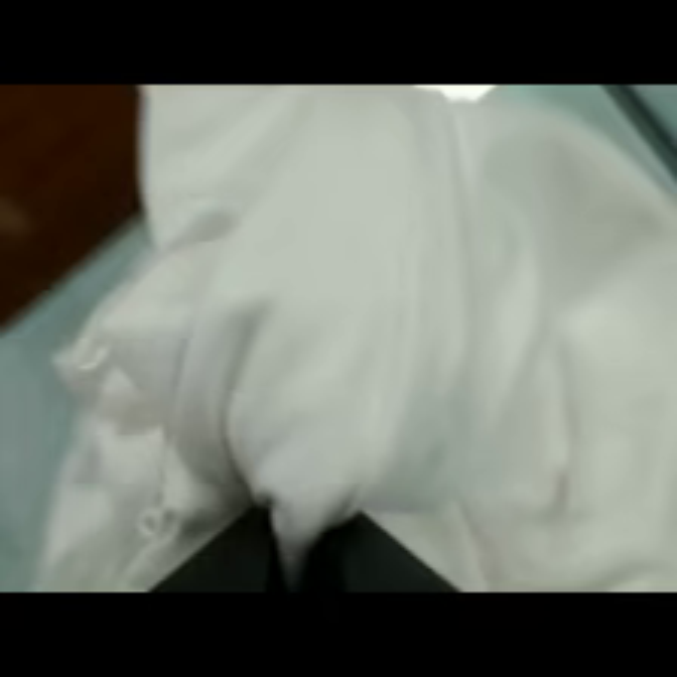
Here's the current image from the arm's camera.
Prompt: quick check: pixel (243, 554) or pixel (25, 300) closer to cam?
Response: pixel (243, 554)

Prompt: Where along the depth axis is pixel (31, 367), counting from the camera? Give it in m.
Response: 0.333

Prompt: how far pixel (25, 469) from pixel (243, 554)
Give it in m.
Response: 0.206

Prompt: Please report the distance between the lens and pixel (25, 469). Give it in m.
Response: 0.320

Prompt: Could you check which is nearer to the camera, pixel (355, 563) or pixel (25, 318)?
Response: pixel (355, 563)

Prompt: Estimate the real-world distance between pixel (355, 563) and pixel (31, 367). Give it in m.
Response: 0.238

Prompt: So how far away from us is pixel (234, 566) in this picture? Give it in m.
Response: 0.141

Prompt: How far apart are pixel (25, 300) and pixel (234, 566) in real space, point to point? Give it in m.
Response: 0.249

